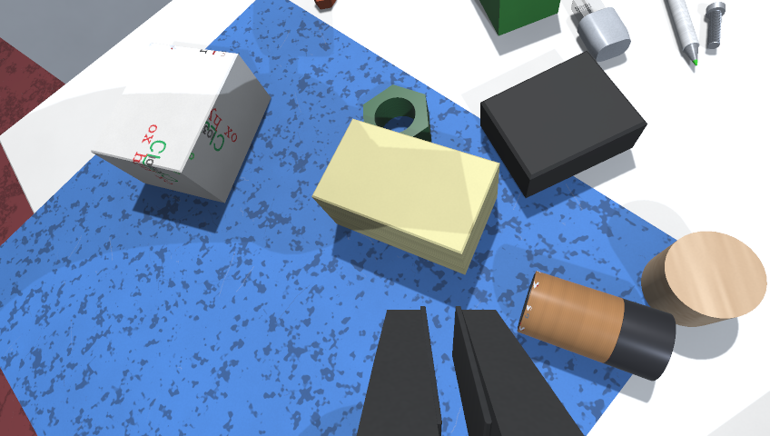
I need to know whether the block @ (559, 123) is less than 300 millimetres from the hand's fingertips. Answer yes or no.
Yes.
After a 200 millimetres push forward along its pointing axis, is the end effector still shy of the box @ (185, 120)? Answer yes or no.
No.
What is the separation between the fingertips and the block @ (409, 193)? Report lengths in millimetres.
Around 101 millimetres.
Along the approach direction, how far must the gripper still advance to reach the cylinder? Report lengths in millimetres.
Around 67 millimetres.
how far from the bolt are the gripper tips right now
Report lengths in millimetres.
Around 228 millimetres.
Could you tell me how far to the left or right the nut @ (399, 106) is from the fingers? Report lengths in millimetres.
3 millimetres to the left.
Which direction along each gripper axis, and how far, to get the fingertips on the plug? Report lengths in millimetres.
95 millimetres to the right, 54 millimetres up, 165 millimetres forward.
